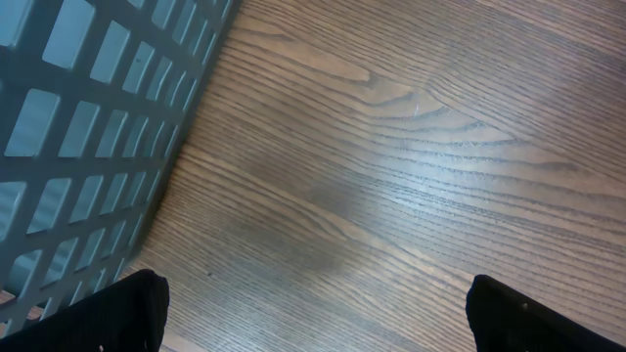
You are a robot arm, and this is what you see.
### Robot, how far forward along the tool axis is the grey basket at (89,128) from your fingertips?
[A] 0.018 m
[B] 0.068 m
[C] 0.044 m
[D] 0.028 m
[B]

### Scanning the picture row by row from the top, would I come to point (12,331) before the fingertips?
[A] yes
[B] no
[B]

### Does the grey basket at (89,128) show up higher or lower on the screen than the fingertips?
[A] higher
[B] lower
[A]

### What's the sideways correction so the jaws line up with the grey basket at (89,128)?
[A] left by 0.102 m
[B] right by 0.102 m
[A]

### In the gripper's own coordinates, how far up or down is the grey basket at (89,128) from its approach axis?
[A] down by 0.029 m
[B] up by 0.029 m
[B]

